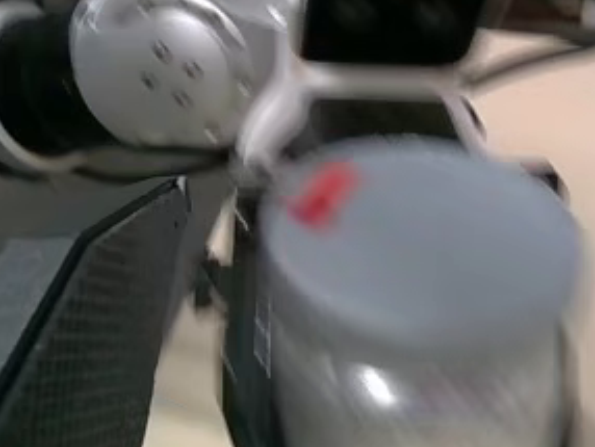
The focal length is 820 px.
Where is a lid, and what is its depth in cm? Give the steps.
Position in the image: (417, 248)
Edge pixels: (261, 251), (579, 251)
Span in the image = 579 - 261 = 318 px
Actual span ~ 4.3 cm
Distance from the camera = focal length * actual span / span in the image = 820 * 4.3 / 318 = 11.1 cm
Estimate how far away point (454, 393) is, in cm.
10.1
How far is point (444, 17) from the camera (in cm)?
16.9
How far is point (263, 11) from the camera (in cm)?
26.5
